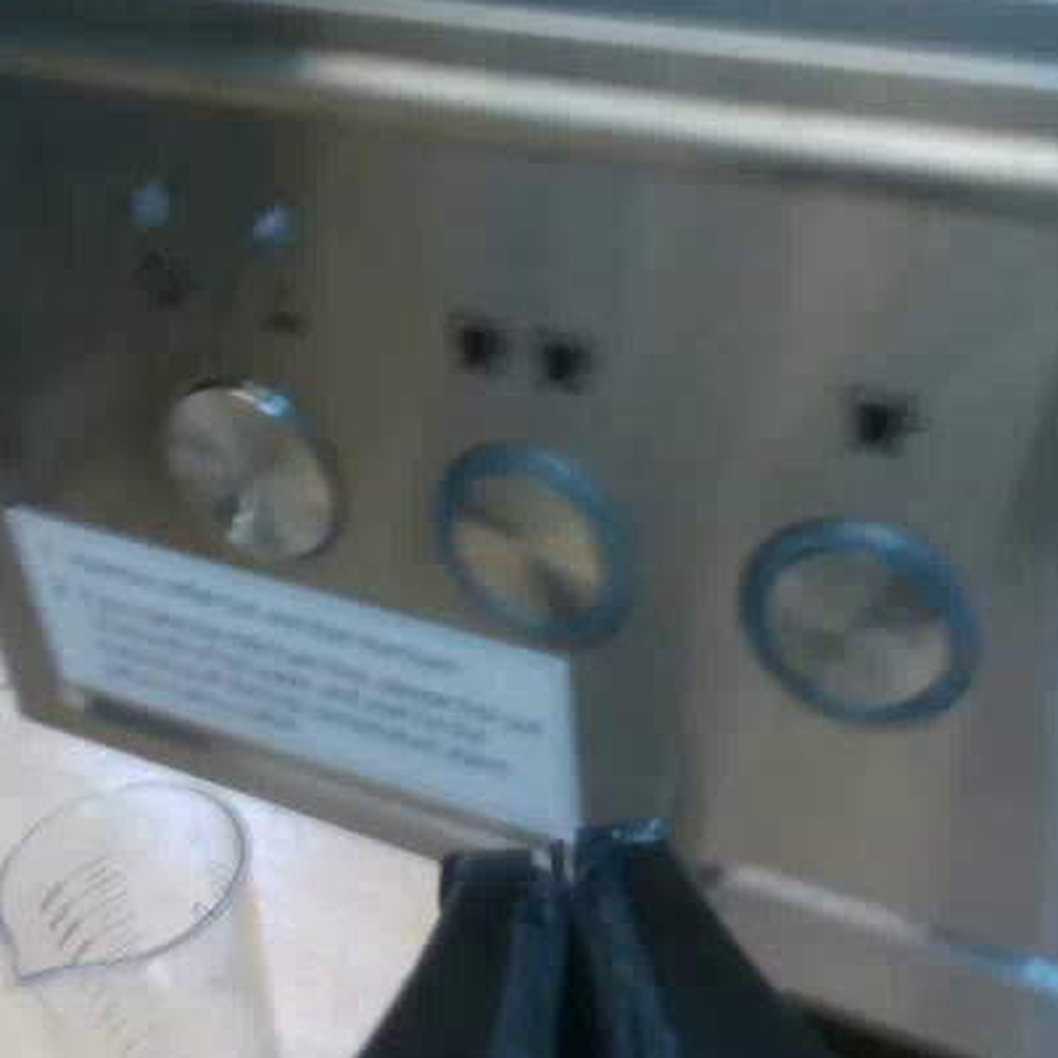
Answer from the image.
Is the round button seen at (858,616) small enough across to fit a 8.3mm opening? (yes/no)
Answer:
no
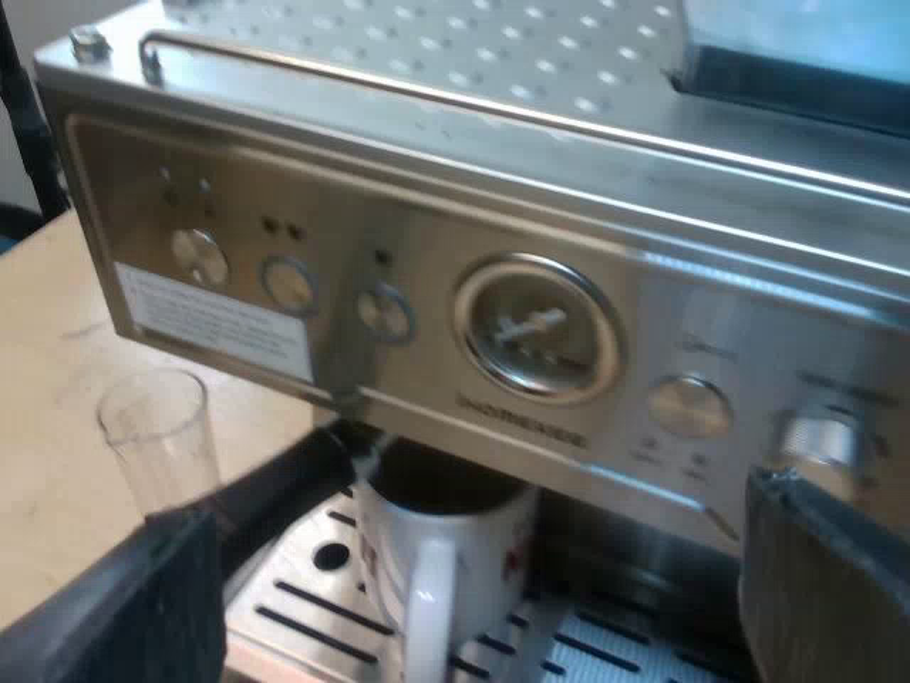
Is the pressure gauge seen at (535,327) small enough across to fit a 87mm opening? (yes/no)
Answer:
yes
